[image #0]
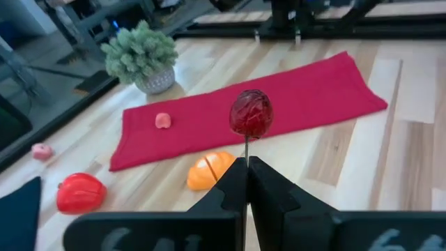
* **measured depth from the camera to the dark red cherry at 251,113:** 10.3cm
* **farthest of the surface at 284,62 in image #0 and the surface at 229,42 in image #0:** the surface at 229,42 in image #0
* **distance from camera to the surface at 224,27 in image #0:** 68.5cm
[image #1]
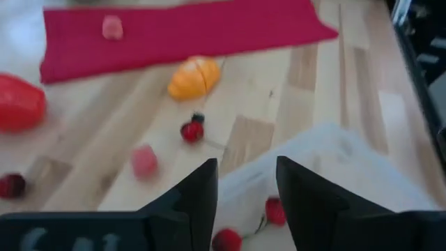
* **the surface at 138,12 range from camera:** 37.5cm
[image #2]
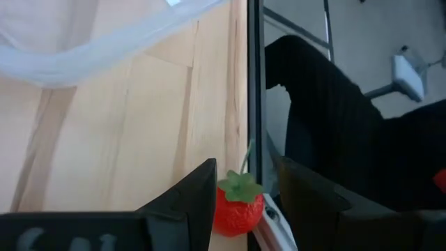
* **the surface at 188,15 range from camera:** 18.9cm
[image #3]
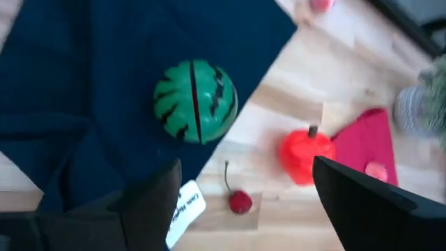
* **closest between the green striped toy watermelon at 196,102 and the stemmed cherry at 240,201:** the green striped toy watermelon
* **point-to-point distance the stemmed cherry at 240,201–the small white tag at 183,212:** 5.6cm
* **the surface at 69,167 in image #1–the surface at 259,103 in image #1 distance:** 21.3cm
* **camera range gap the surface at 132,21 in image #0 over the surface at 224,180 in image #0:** 312.4cm
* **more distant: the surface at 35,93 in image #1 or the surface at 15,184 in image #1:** the surface at 35,93 in image #1
